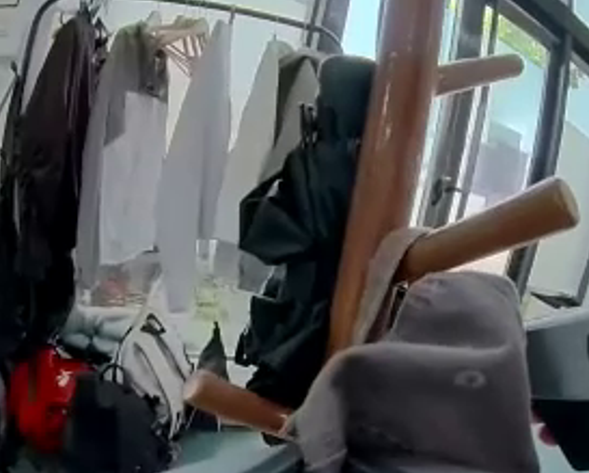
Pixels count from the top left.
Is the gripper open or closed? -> The gripper can't be made out clearly enough to tell.
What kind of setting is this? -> Indoors, beside a large window
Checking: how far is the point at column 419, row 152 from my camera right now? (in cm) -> The point at column 419, row 152 lies at roughly 15.6 centimeters from the camera.
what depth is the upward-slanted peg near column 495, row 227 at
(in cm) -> The depth at the upward-slanted peg near column 495, row 227 is 10.1 centimeters.
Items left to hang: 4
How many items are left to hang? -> 4 items
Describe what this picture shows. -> A wooden stand with pegs holds a grey cloth item and a black bag, with clothes on a rail, several bags and a large window behind it.
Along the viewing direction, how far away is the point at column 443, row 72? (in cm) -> The point at column 443, row 72 sits 16.5 centimeters from the camera.
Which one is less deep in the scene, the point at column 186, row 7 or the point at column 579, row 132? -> Weighing the point at column 186, row 7 against the point at column 579, row 132 for camera distance, the nearer is the point at column 186, row 7.
